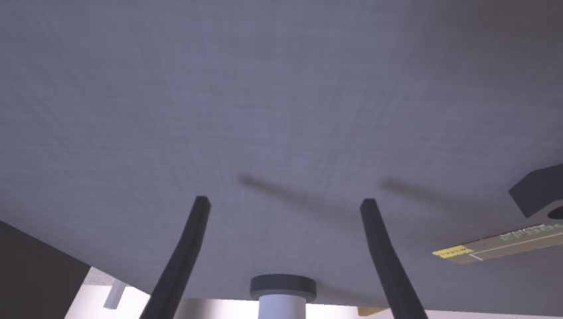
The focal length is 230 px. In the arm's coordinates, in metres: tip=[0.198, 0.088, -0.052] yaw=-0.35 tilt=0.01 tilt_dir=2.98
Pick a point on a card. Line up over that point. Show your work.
Card: at (504, 244)
Going straight down, the gripper lands at: (286, 172)
Error right in the picture ~ 0.178 m
Error up in the picture ~ -0.089 m
Picture right, in the arm's axes = (cos(yaw), sin(yaw)) = (cos(-0.35), sin(-0.35)) = (0.939, -0.343)
Picture up, in the arm's axes = (-sin(yaw), cos(yaw)) = (0.343, 0.939)
Move = error right * picture right + error up * picture up = 0.178 * (0.939, -0.343) + (-0.089) * (0.343, 0.939) = (0.137, -0.145) m
Goal = tip + move = (0.198, 0.088) + (0.137, -0.145) = (0.335, -0.057) m
Length of the move = sqrt(0.137**2 + (-0.145)**2) = 0.199 m
Lined up already (within 0.02 m)? 0.199 >= 0.02, so no
